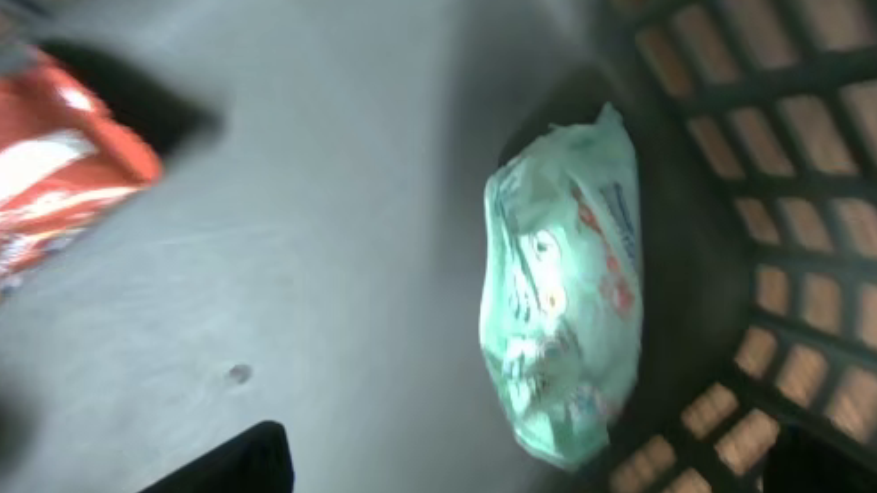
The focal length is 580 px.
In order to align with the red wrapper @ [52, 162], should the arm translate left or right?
left

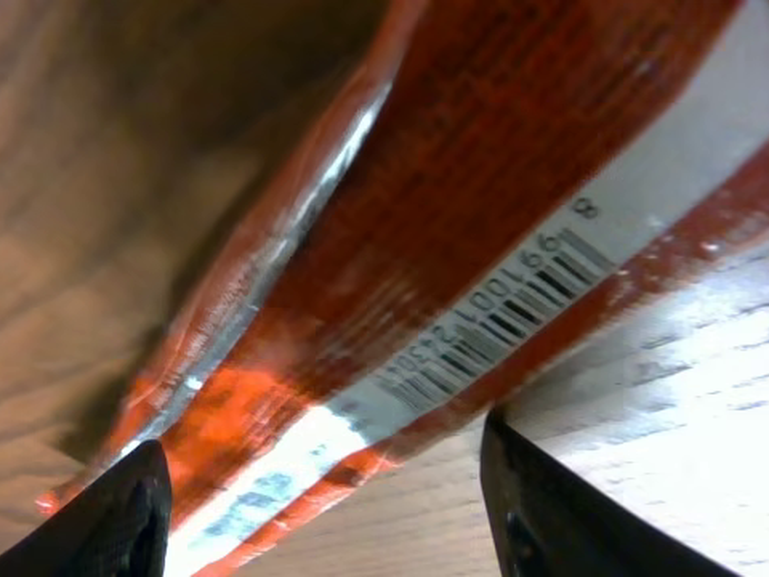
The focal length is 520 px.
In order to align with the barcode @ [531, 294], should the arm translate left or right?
right

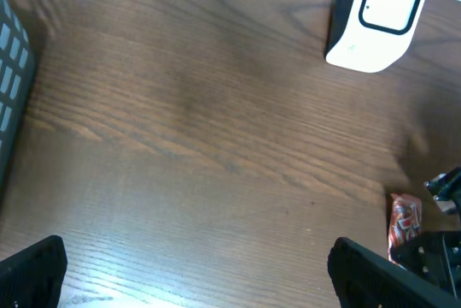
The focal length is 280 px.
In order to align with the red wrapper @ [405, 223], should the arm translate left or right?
right

